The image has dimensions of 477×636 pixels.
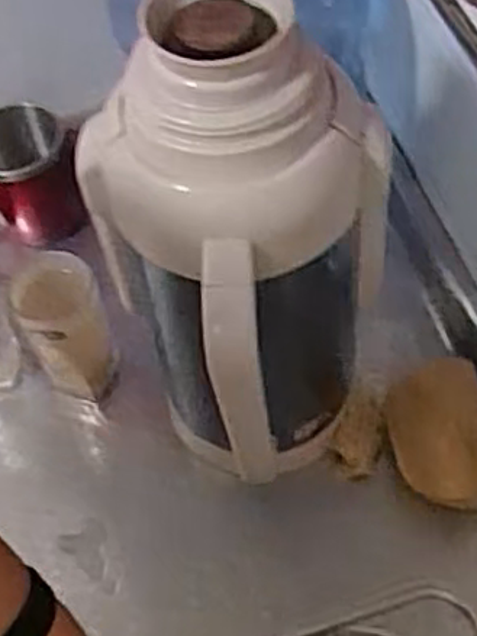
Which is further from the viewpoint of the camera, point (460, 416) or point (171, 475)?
point (171, 475)

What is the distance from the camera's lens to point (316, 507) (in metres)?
0.739

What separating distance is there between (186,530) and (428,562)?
0.181 m

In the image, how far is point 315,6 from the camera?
67.8cm

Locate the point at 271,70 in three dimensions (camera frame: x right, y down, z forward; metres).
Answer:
(0.016, -0.121, 0.445)

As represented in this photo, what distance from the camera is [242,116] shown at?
17.86 inches

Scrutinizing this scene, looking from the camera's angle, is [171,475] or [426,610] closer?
[426,610]

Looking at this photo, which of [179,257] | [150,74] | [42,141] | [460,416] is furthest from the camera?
[42,141]

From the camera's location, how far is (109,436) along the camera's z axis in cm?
76.7

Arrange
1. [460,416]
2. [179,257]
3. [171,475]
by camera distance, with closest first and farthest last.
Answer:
[179,257], [460,416], [171,475]

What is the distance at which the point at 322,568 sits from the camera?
712 mm

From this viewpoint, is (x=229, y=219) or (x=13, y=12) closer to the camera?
(x=229, y=219)

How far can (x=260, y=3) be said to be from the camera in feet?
1.540

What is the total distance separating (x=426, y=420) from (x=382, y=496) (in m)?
0.085

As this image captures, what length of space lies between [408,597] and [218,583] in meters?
0.136

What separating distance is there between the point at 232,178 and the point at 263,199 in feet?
0.068

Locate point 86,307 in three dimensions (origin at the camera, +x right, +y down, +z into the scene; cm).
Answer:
(-11.4, -0.8, 70.3)

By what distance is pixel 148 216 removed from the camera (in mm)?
504

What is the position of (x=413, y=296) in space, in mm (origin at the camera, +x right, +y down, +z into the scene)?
(152, -20, 810)

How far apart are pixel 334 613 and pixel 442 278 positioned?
280 millimetres

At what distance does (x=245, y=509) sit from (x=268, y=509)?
0.018 meters

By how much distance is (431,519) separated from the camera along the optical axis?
72.1 cm

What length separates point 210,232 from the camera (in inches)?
19.40
